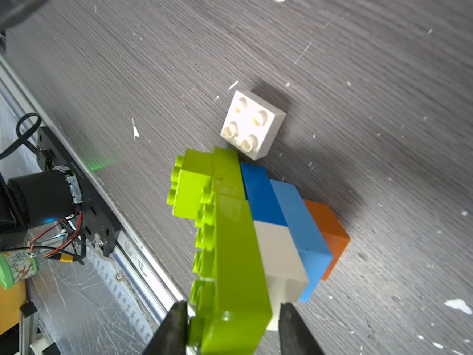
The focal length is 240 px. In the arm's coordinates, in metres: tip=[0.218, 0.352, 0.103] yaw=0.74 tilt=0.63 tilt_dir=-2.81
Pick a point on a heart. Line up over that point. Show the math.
Heart: pixel (233, 250)
Going straight down, the gripper lands at: (257, 315)
Gap right in the image ≈ -0.010 m
Gap up in the image ≈ 0.024 m
Image right, in the arm's axes = (cos(yaw), sin(yaw)) = (cos(0.74), sin(0.74)) = (0.738, 0.674)
Image up, in the arm's axes = (-sin(yaw), cos(yaw)) = (-0.674, 0.738)
Move = gap right × image right + gap up × image up = -0.010 × (0.738, 0.674) + 0.024 × (-0.674, 0.738) = (-0.024, 0.011) m
Goal = tip + move = (0.218, 0.352) + (-0.024, 0.011) = (0.194, 0.363) m
Length of the move = √((-0.024)² + 0.011²) = 0.026 m
Lined up already (within 0.02 m)? 0.026 ≥ 0.02, so no
